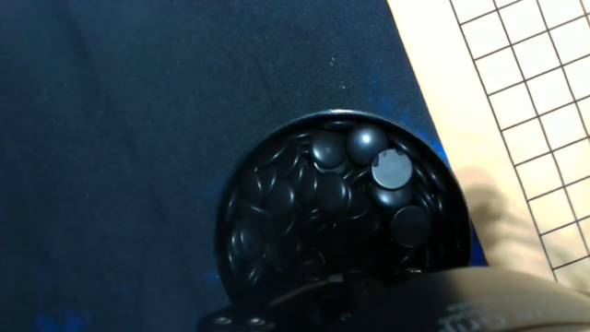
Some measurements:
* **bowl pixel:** <343, 214>
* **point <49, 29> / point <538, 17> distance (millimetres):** 297
